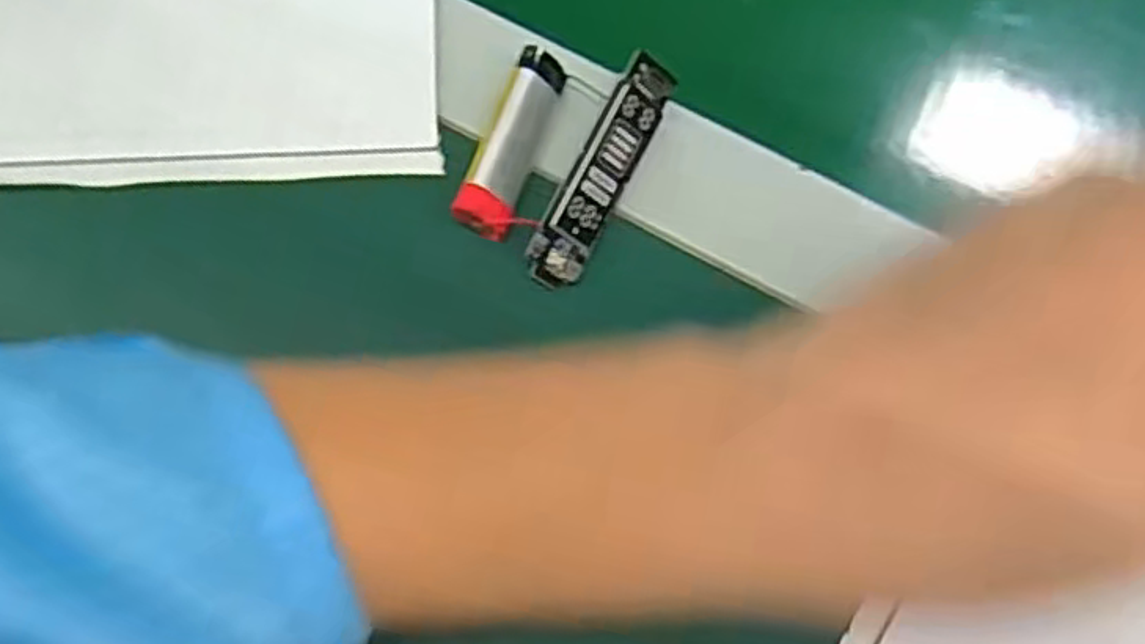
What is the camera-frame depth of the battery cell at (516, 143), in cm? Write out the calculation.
Edges: (557, 60), (478, 235)
True size parallel to the image plane ≈ 5.5 cm
Size in the image = √((557 − 478)² + (235 − 60)²) = 192 px
Focal length ≈ 950 px
Distance from the camera = focal length × true size / size in the image = 950 × 5.5 / 192 = 27.2 cm
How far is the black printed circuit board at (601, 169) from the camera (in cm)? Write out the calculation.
Edges: (656, 60), (542, 283)
True size parallel to the image plane ≈ 6.9 cm
Size in the image = √((656 − 542)² + (283 − 60)²) = 250 px
Distance from the camera = focal length × true size / size in the image = 950 × 6.9 / 250 = 26.2 cm
